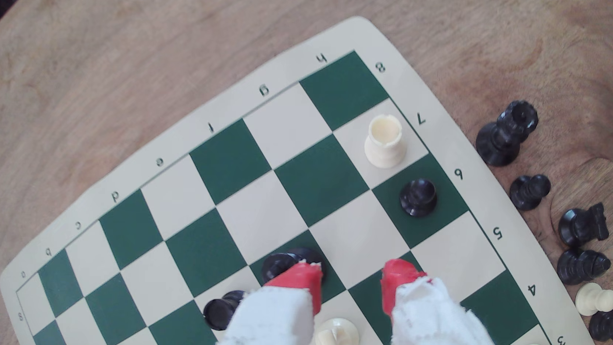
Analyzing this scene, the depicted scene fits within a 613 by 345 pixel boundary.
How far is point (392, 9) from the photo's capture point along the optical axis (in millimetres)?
259

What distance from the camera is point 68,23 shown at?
311 mm

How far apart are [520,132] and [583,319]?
0.370 ft

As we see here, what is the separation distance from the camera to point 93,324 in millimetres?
238

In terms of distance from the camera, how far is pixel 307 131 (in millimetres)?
245

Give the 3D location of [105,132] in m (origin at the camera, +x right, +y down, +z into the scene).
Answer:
(-0.135, -0.027, 0.271)

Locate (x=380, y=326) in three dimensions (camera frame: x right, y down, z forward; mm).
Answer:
(36, 76, 212)

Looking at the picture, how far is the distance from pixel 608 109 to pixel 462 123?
0.100 m

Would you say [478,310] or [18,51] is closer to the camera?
[478,310]

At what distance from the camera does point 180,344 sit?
227 millimetres

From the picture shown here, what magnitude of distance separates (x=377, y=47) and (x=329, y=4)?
45 millimetres

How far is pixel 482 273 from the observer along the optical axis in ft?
0.689

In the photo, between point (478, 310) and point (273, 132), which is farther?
point (273, 132)

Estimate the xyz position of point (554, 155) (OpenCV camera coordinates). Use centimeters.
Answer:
(13.6, -1.0, 21.9)

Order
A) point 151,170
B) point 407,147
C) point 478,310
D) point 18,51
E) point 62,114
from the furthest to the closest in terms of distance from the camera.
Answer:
point 18,51 → point 62,114 → point 151,170 → point 407,147 → point 478,310

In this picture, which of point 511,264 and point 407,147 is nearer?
point 511,264

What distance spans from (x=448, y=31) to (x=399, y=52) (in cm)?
3.5

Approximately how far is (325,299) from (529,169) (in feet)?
0.420

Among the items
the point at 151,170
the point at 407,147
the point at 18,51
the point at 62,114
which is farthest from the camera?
the point at 18,51

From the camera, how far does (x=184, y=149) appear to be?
10.07 inches

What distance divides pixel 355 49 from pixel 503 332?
17.7 centimetres

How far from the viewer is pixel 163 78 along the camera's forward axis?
0.896 ft

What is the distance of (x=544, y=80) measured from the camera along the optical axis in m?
0.231
